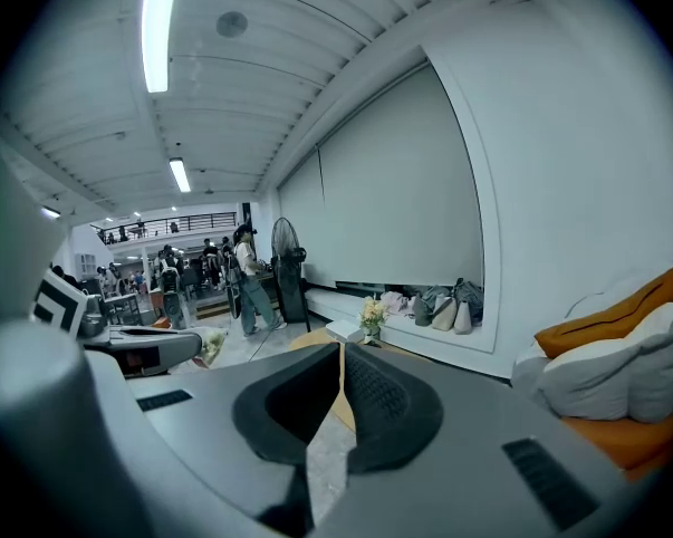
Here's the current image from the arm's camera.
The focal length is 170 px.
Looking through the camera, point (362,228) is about 1.73 meters away.
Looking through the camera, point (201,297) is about 3.73 meters away.
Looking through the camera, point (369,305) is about 0.77 meters away.
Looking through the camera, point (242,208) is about 4.89 meters away.
